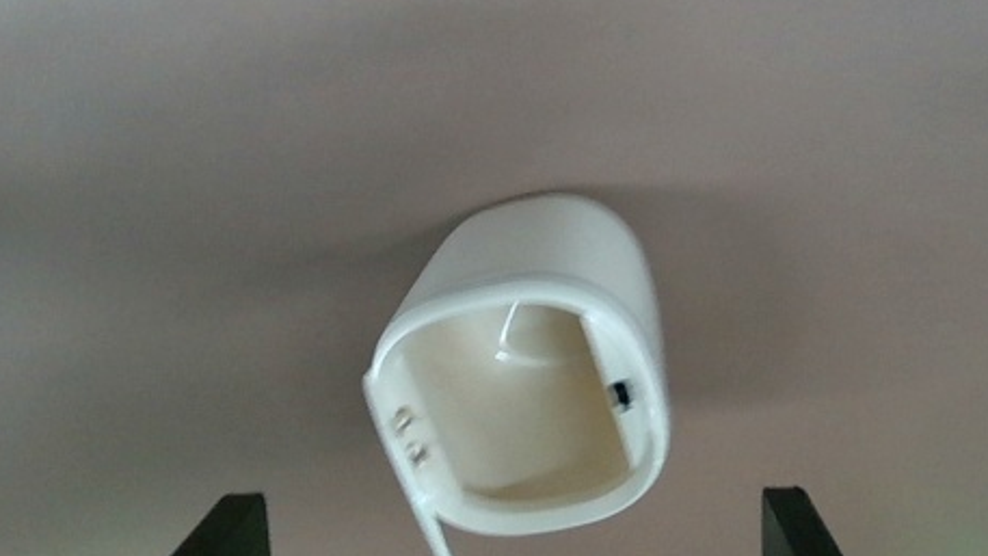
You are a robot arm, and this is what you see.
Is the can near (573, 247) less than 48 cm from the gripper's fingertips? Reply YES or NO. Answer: YES
